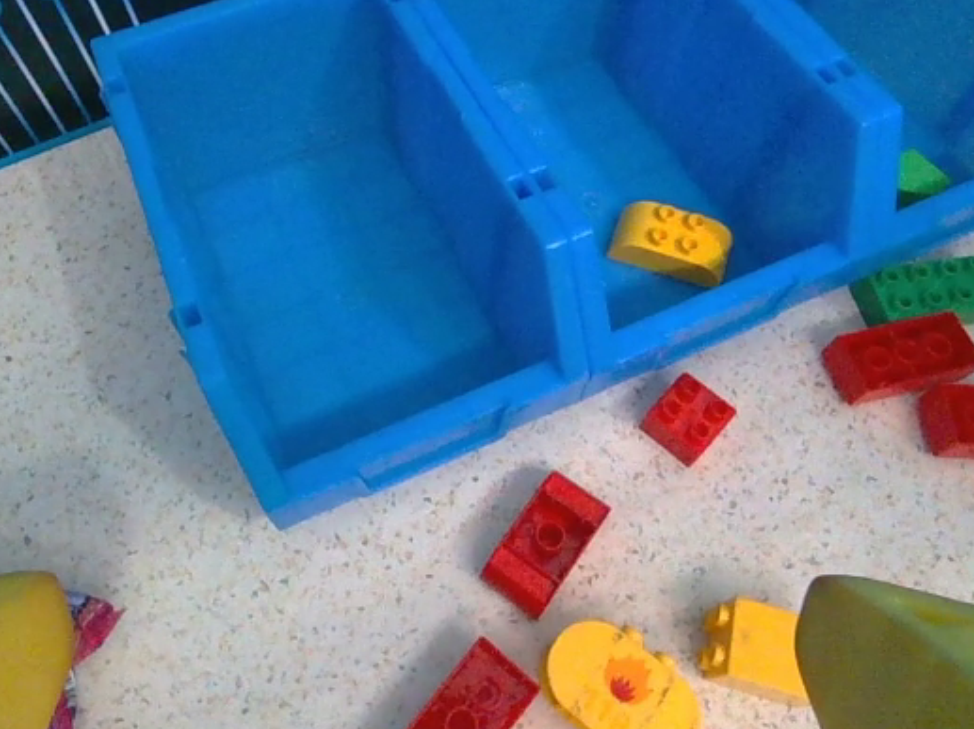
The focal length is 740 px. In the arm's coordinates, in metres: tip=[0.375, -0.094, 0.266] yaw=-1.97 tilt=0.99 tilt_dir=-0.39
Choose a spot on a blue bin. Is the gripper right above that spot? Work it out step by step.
Blue bin: pixel (373, 298)
Where the gripper would land: (440, 712)
Offset right in the picture ~ -0.035 m
Offset up in the picture ~ 0.208 m
Picture right, in the arm's axes = (cos(yaw), sin(yaw)) = (cos(-1.97), sin(-1.97)) = (-0.389, -0.921)
Picture up, in the arm's axes = (-sin(yaw), cos(yaw)) = (0.921, -0.389)
Move = offset right * picture right + offset up * picture up = -0.035 * (-0.389, -0.921) + 0.208 * (0.921, -0.389) = (0.205, -0.049) m
New position = tip + move = (0.375, -0.094) + (0.205, -0.049) = (0.580, -0.143) m
Distance to move = sqrt(0.205**2 + (-0.049)**2) = 0.211 m
Lined up (within 0.02 m)? 0.211 >= 0.02, so no
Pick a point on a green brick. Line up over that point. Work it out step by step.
Green brick: pixel (942, 285)
Where the gripper would land: (440, 712)
Offset right in the picture ~ 0.265 m
Offset up in the picture ~ 0.200 m
Picture right, in the arm's axes = (cos(yaw), sin(yaw)) = (cos(-1.97), sin(-1.97)) = (-0.389, -0.921)
Picture up, in the arm's axes = (-sin(yaw), cos(yaw)) = (0.921, -0.389)
Move = offset right * picture right + offset up * picture up = 0.265 * (-0.389, -0.921) + 0.200 * (0.921, -0.389) = (0.081, -0.322) m
New position = tip + move = (0.375, -0.094) + (0.081, -0.322) = (0.456, -0.416) m
Distance to move = sqrt(0.081**2 + (-0.322)**2) = 0.332 m
Lined up already (within 0.02 m)? 0.332 >= 0.02, so no
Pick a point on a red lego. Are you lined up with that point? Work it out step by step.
Red lego: pixel (487, 694)
Where the gripper would land: (440, 712)
Offset right in the picture ~ 0.020 m
Offset up in the picture ~ 0.007 m
Picture right, in the arm's axes = (cos(yaw), sin(yaw)) = (cos(-1.97), sin(-1.97)) = (-0.389, -0.921)
Picture up, in the arm's axes = (-sin(yaw), cos(yaw)) = (0.921, -0.389)
Move = offset right * picture right + offset up * picture up = 0.020 * (-0.389, -0.921) + 0.007 * (0.921, -0.389) = (-0.001, -0.021) m
New position = tip + move = (0.375, -0.094) + (-0.001, -0.021) = (0.374, -0.115) m
Distance to move = sqrt((-0.001)**2 + (-0.021)**2) = 0.021 m
Lined up (within 0.02 m)? 0.021 >= 0.02, so no
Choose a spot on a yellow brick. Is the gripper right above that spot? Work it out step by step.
Yellow brick: pixel (658, 238)
Where the gripper would land: (440, 712)
Offset right in the picture ~ 0.120 m
Offset up in the picture ~ 0.230 m
Picture right, in the arm's axes = (cos(yaw), sin(yaw)) = (cos(-1.97), sin(-1.97)) = (-0.389, -0.921)
Picture up, in the arm's axes = (-sin(yaw), cos(yaw)) = (0.921, -0.389)
Move = offset right * picture right + offset up * picture up = 0.120 * (-0.389, -0.921) + 0.230 * (0.921, -0.389) = (0.165, -0.200) m
New position = tip + move = (0.375, -0.094) + (0.165, -0.200) = (0.540, -0.294) m
Distance to move = sqrt(0.165**2 + (-0.200)**2) = 0.259 m
Lined up (within 0.02 m)? 0.259 >= 0.02, so no
